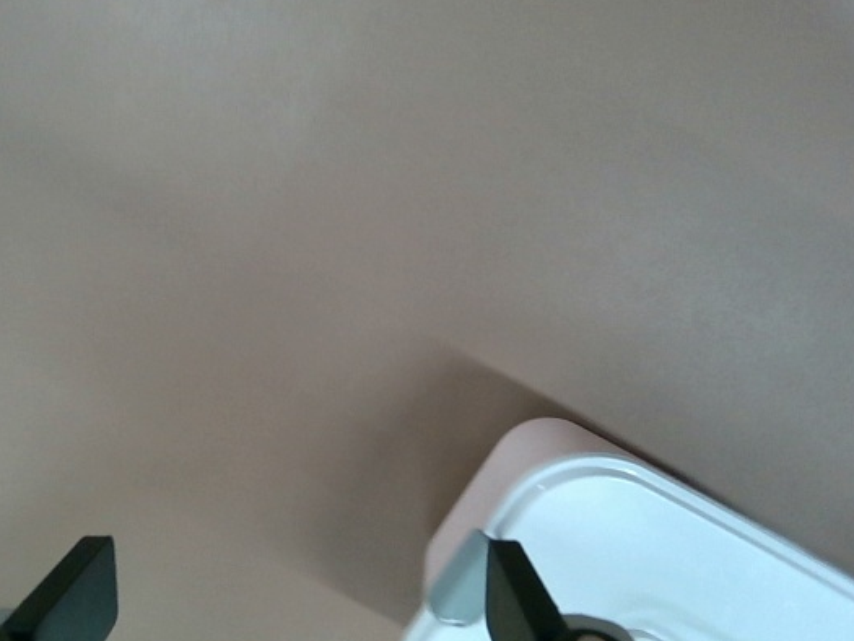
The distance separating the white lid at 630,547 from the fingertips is 30.5 cm.
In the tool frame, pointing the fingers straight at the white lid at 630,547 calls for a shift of 19.1 cm to the right and 9.1 cm down.
